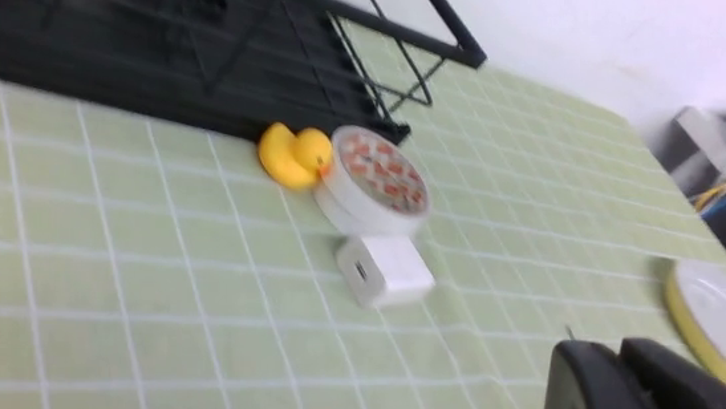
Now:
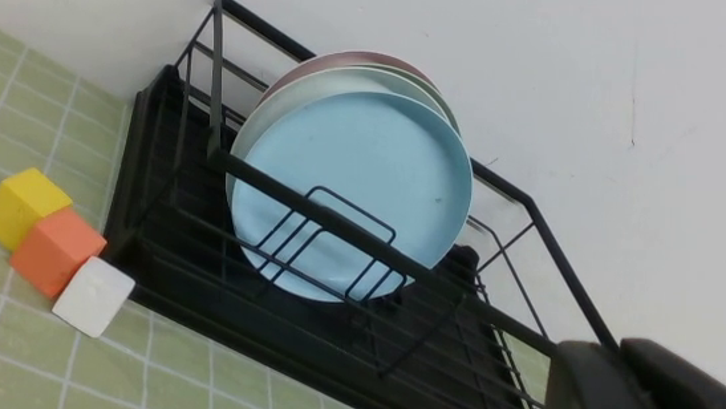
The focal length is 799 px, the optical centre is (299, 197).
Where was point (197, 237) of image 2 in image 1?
out of view
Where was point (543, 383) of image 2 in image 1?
[388, 66]
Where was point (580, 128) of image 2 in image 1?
out of view
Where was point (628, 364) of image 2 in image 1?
on the gripper
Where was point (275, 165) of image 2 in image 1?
out of view
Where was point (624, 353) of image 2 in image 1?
on the gripper
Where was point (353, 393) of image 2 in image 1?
[181, 112]
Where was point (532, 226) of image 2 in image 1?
out of view
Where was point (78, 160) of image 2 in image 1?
out of view
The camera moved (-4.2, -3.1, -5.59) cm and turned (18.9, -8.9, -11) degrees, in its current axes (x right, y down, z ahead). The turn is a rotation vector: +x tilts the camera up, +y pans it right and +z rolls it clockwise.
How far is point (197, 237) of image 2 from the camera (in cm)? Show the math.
Same point in image 1: out of view, so can't triangulate
Depth by eye ≈ 62.1 cm
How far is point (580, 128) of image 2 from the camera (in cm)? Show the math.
Same point in image 1: out of view, so can't triangulate
Depth by eye ≈ 82.7 cm
